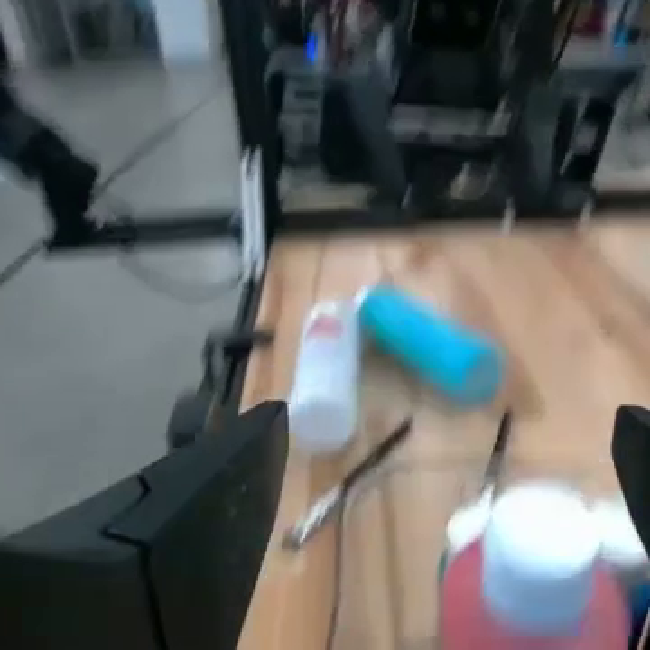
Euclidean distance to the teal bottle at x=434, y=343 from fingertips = 36.3 cm
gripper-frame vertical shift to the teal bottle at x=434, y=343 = down 12.2 cm
